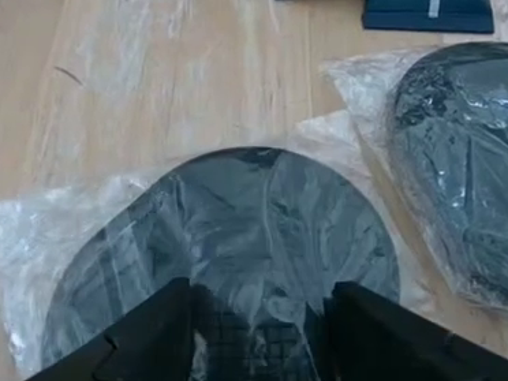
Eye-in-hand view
From the fingertips, the distance to the round packet at pixel (x=227, y=268) comes to 0.019 meters.
